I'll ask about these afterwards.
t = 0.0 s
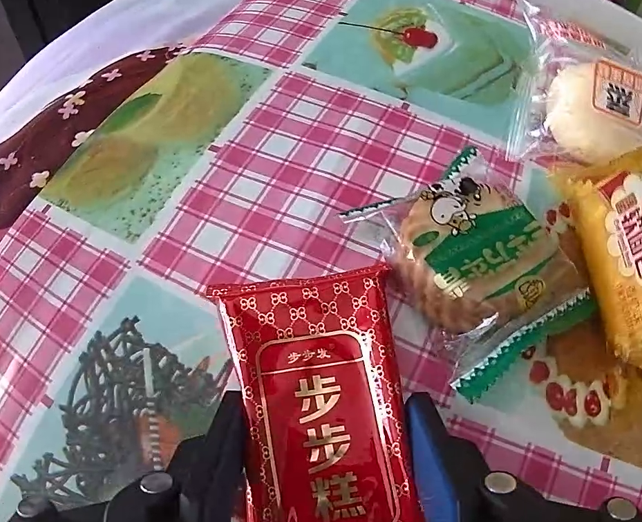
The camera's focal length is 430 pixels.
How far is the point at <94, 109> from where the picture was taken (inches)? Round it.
Approximately 8 inches
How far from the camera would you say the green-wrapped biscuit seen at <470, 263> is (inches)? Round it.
Approximately 5 inches
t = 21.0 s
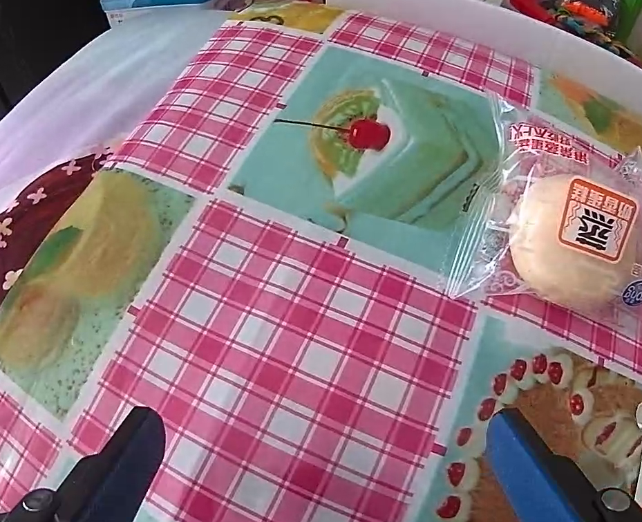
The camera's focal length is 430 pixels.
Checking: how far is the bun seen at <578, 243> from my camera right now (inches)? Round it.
Approximately 5 inches
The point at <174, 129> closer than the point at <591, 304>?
No
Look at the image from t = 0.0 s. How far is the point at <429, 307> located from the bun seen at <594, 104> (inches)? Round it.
Approximately 5 inches
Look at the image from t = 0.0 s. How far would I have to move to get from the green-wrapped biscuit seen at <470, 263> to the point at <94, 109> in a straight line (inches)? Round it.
Approximately 8 inches
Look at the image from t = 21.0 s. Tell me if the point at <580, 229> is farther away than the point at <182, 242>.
No
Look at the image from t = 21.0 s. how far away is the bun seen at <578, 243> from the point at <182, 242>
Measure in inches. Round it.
Approximately 6 inches
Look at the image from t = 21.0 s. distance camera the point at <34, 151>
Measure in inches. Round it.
Approximately 8 inches
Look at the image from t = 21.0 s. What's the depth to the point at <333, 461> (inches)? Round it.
Approximately 5 inches
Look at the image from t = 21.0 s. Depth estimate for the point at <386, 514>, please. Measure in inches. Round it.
Approximately 5 inches
